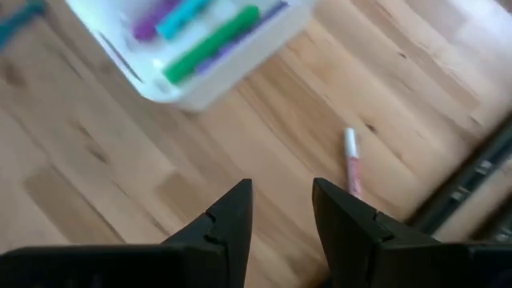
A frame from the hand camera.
- Is the gripper's left side, from the camera's view, the side facing the blue marker seen at <173, 22>?
A) yes
B) no
- A
- Between the blue marker seen at <173, 22> and the image centre, which has the smaller pixel x-coordinate, the object or the centre?
A) the centre
B) the object
- B
- Suppose the purple marker seen at <145, 30> gets bumped rightward in the photo. Does that move it toward the centre?
A) yes
B) no
- A
